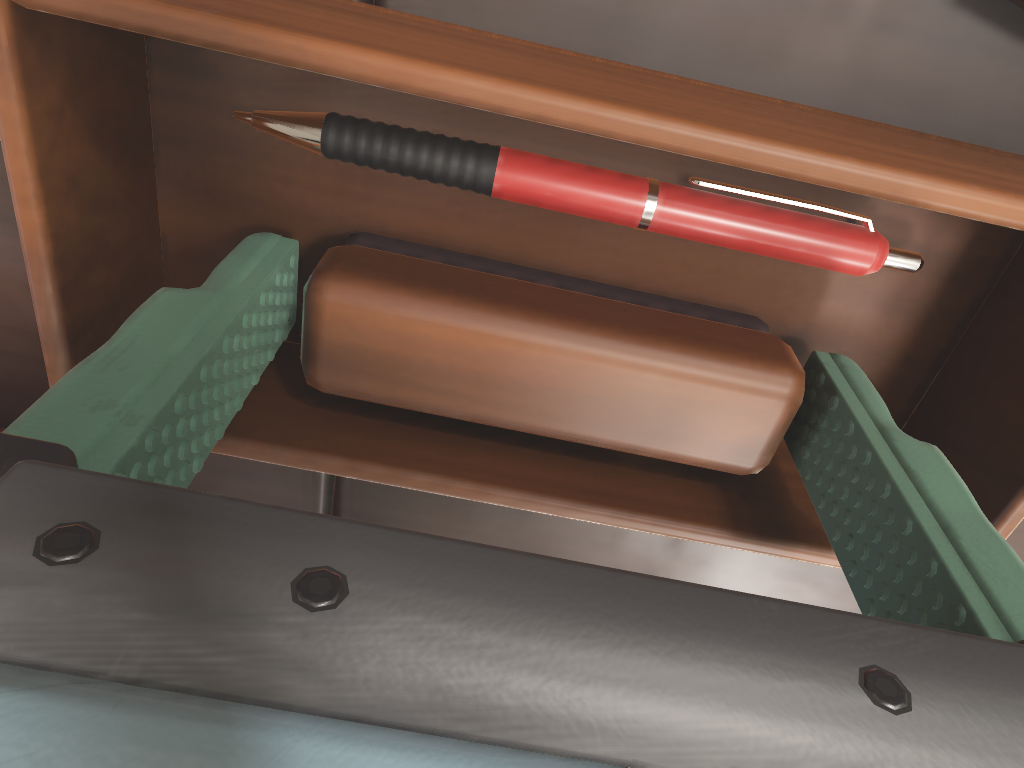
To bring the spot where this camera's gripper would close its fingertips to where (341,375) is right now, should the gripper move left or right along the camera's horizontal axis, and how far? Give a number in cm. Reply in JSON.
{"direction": "left", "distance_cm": 4.2}

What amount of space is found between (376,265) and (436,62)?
0.04 metres

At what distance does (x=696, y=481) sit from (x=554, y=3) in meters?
0.10

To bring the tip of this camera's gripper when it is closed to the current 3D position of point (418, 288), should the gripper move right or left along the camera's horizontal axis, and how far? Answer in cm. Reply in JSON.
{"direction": "left", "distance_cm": 2.6}

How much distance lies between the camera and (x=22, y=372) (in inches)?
7.28

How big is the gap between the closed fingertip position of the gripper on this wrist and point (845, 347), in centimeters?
7.0

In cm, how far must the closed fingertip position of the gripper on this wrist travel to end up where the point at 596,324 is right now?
2.1

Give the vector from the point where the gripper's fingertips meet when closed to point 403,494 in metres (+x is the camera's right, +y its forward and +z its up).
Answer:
(-0.040, 0.050, -0.043)

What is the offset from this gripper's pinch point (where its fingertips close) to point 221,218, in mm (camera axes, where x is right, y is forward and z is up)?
(-72, 1, 26)

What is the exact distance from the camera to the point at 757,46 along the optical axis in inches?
5.28

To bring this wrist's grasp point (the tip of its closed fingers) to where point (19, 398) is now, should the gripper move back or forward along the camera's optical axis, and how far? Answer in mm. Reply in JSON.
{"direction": "forward", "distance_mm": 38}

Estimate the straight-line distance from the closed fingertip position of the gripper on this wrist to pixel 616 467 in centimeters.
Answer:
3.2

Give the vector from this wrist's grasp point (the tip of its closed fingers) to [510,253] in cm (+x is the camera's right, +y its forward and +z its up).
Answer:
(-0.9, 0.2, 1.8)

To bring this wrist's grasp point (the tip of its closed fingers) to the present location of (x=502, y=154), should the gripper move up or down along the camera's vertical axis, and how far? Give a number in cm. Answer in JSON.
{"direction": "up", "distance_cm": 3.4}

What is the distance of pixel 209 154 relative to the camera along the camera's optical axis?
0.478 feet

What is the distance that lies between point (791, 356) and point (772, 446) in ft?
0.06

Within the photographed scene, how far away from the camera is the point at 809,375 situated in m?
0.15

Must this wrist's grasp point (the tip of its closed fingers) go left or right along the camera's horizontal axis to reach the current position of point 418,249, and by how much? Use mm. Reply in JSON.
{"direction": "left", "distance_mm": 28}

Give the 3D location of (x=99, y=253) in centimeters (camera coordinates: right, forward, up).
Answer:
(-7.7, 13.1, 2.4)

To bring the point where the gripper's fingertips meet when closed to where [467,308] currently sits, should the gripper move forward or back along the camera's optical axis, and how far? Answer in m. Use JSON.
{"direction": "back", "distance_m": 0.023}
